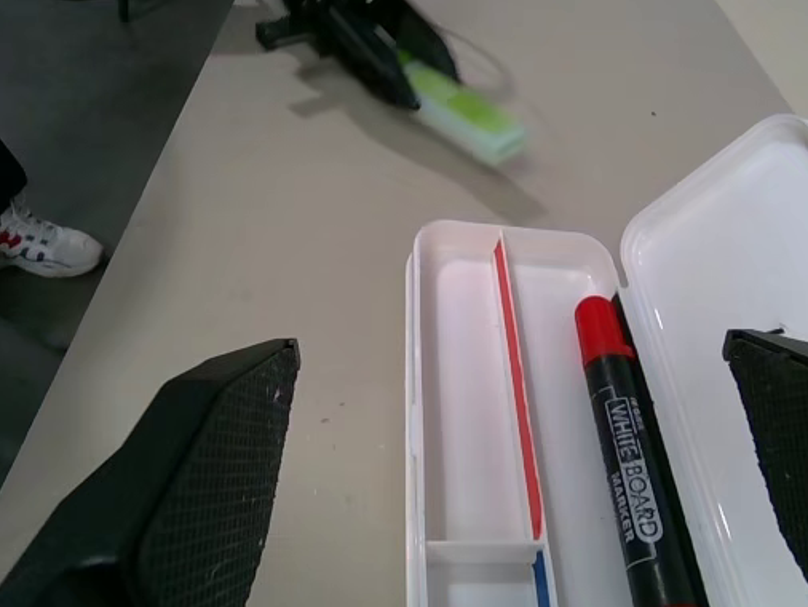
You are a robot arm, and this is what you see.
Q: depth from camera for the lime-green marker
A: 297 millimeters
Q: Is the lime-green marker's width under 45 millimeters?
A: yes
